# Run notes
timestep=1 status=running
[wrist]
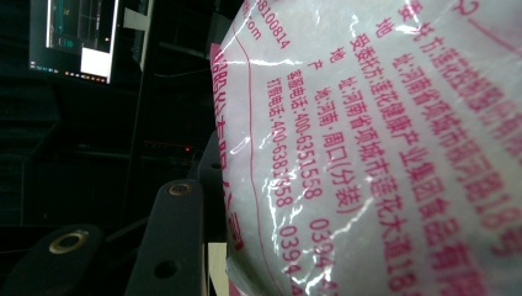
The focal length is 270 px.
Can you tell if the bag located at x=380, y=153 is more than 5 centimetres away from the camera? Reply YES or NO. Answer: YES.
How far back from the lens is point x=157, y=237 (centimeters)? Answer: 6 centimetres.
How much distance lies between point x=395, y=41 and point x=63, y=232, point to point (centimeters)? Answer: 9 centimetres.
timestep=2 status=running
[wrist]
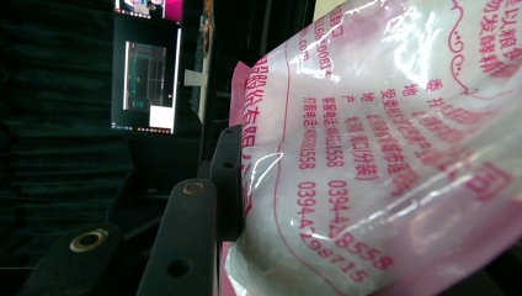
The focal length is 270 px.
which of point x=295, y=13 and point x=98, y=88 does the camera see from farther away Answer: Point x=98, y=88.
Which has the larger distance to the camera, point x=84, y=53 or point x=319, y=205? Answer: Point x=84, y=53.
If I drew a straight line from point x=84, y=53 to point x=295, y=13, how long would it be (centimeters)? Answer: 131 centimetres.
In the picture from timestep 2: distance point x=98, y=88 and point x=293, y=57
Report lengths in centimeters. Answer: 185 centimetres.
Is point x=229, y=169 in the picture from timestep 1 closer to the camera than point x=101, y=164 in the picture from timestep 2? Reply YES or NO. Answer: YES.
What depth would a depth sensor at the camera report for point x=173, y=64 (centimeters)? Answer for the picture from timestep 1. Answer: 169 centimetres.
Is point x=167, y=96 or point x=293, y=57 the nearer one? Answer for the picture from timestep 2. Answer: Point x=293, y=57.
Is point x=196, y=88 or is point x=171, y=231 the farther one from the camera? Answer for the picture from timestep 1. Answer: Point x=196, y=88.
